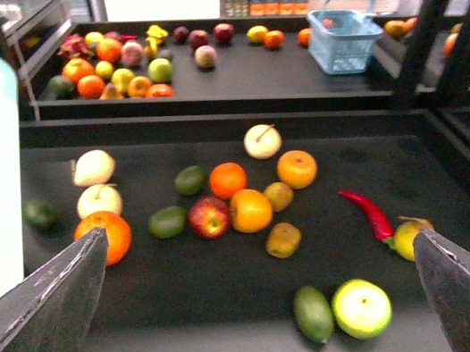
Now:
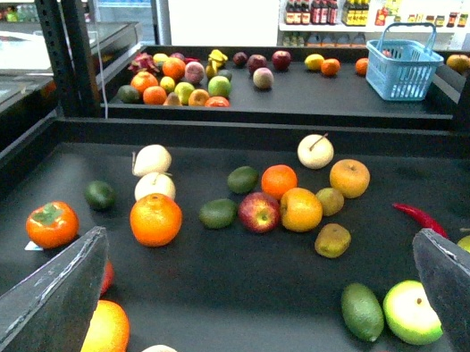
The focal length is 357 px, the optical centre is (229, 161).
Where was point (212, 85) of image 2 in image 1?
[152, 70]
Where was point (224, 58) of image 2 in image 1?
[164, 34]
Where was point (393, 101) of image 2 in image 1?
[336, 75]
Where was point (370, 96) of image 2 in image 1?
[313, 69]
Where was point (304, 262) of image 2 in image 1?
[256, 265]
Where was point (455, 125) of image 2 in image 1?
[394, 102]
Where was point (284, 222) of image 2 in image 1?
[235, 226]
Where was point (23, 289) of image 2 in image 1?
on the gripper
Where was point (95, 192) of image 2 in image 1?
[34, 213]
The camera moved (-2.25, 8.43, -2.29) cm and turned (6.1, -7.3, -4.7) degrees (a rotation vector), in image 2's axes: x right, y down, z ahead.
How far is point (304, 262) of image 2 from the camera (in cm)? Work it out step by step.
Same point in image 1: (256, 265)
Lens distortion: small
With the camera's turn undone = (256, 265) rotated by (-6.1, 7.3, 4.7) degrees = (294, 314)
Disparity in y = 314 − 262 = 52 px
Pixels from centre = 314 − 161 = 153 px
Depth = (focal length × move down − pixels from centre × move ahead) / disparity = (357 × 8.43 − 153 × (-2.29)) / 52 = (3009.51 − (-350.37)) / 52 = 3359.88 / 52 = 64.6 cm
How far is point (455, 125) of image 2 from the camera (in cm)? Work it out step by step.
Same point in image 1: (394, 102)
Lens distortion: small
With the camera's turn undone = (394, 102) rotated by (-6.1, 7.3, 4.7) degrees = (454, 154)
Disparity in y = 154 − 125 = 29 px
Pixels from centre = 154 − 161 = -7 px
Depth = (focal length × move down − pixels from centre × move ahead) / disparity = (357 × 8.43 − (-7) × (-2.29)) / 29 = (3009.51 − 16.03) / 29 = 2993.48 / 29 = 103.2 cm
